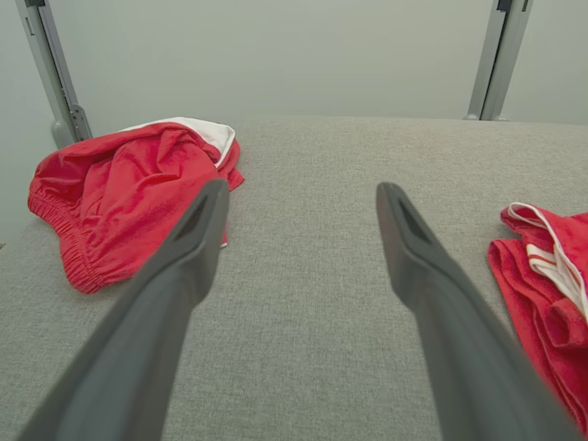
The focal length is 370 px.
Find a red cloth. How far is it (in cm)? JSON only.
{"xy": [94, 203], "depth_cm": 31.2}
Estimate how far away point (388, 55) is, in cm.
81.3
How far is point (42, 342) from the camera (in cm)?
23.0
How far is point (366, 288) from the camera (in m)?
0.254
